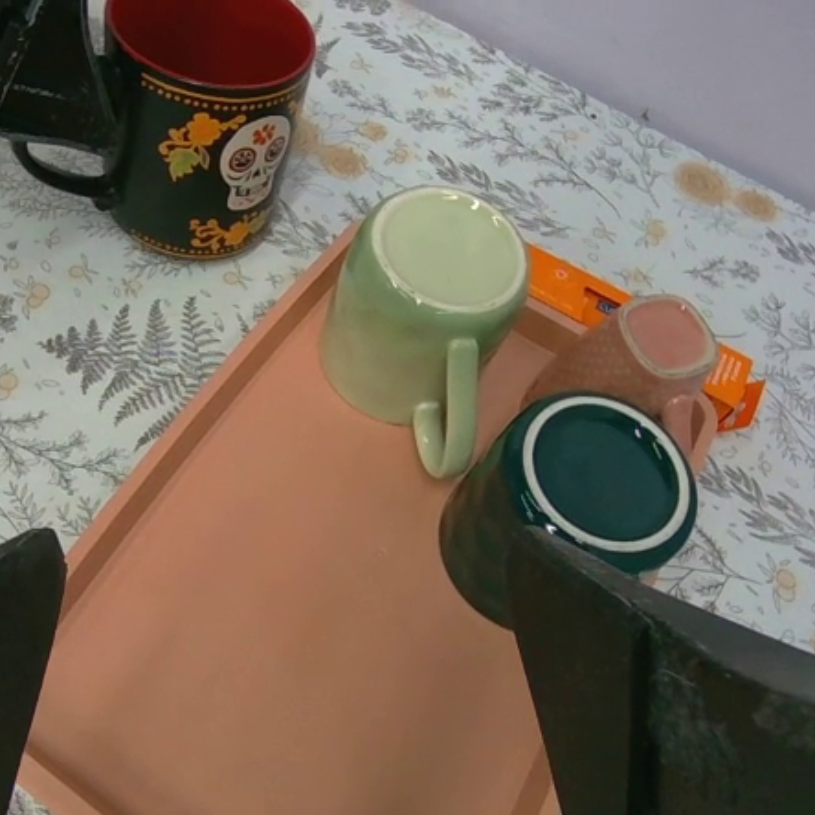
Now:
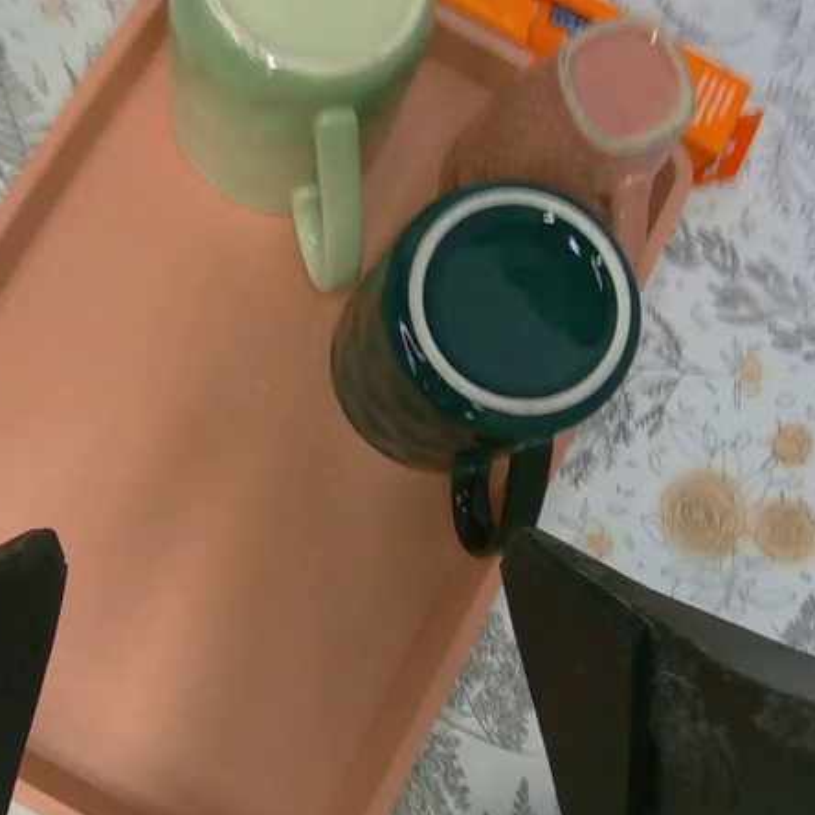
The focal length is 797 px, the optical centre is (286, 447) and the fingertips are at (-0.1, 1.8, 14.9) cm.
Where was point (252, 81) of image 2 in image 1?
[404, 313]
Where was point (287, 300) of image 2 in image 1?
[404, 488]
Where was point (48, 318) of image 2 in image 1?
[215, 484]
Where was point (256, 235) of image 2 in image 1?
[381, 439]
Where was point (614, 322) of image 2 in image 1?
[677, 491]
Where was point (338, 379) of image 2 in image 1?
[447, 548]
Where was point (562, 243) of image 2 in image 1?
[632, 434]
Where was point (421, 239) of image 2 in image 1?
[529, 423]
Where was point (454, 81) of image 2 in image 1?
[527, 346]
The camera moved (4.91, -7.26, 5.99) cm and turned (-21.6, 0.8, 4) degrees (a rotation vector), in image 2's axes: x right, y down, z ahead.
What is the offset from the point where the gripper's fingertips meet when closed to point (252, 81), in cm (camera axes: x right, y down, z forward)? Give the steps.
Same point in image 1: (404, 313)
Lens distortion: small
Without the rotation = (404, 313) rotated by (21.6, -0.8, -4) degrees = (387, -43)
Shift in x = 387 − 252 = 135 px
Pixels from centre = 387 − 286 = 101 px
Depth = (focal length × move right − pixels from centre × move ahead) / shift = (797 × 4.91 − 101 × 5.99) / 135 = (3913.27 − 604.99) / 135 = 3308.28 / 135 = 24.5 cm
Right of the camera = (x − centre x) × depth / focal length = (252 − 286) × 24.5 / 797 = -1.0 cm
Down from the camera = (y − centre y) × depth / focal length = (81 − 447) × 24.5 / 797 = -11.3 cm
Offset = (right, down, depth) − fingertips = (-1.0, -11.3, 24.5) − (-0.1, 1.8, 14.9) = (-0.9, -13.1, 9.6) cm
Between the fingers? no
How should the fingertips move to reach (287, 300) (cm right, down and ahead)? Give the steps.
Same point in image 1: (404, 488)
Lens distortion: small
Without the rotation = (404, 488) rotated by (21.6, -0.8, -4) degrees = (391, 170)
Shift in y = 170 − 300 = -130 px
Pixels from centre = 170 − 447 = -277 px
Depth = (focal length × move down − pixels from centre × move ahead) / shift = (797 × (-7.26) − (-277) × 5.99) / (-130) = (-5786.22 − (-1659.23)) / (-130) = -4126.99 / (-130) = 31.7 cm
Right of the camera = (x − centre x) × depth / focal length = (287 − 286) × 31.7 / 797 = 0.0 cm
Down from the camera = (y − centre y) × depth / focal length = (300 − 447) × 31.7 / 797 = -5.8 cm
Offset = (right, down, depth) − fingertips = (0.0, -5.8, 31.7) − (-0.1, 1.8, 14.9) = (0.1, -7.6, 16.8) cm
Between the fingers? no
